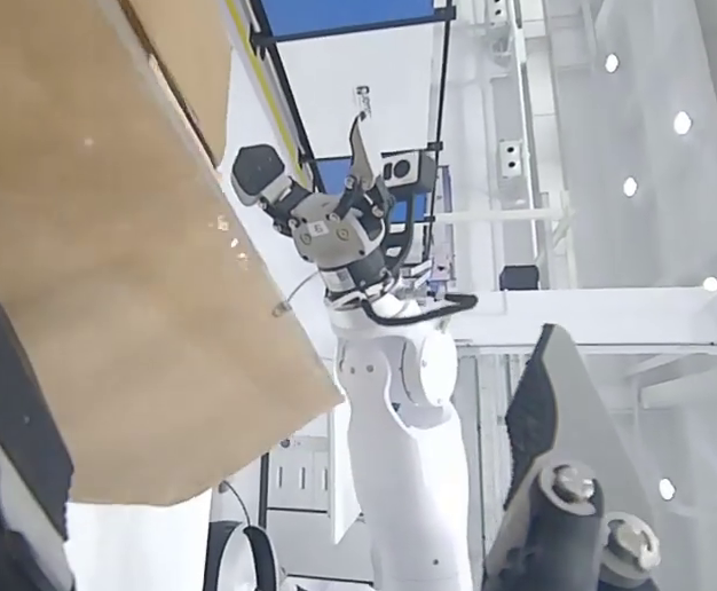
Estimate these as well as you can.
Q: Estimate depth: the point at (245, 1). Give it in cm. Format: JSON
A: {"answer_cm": 286.3}
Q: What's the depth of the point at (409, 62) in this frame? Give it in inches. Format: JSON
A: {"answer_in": 132.7}
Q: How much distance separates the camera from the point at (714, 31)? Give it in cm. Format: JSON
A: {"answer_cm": 651.7}
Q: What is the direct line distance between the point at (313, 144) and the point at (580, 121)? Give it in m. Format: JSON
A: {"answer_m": 4.728}
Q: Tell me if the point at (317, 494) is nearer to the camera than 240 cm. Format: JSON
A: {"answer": false}
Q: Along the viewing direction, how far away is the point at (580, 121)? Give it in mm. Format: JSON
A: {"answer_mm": 7505}
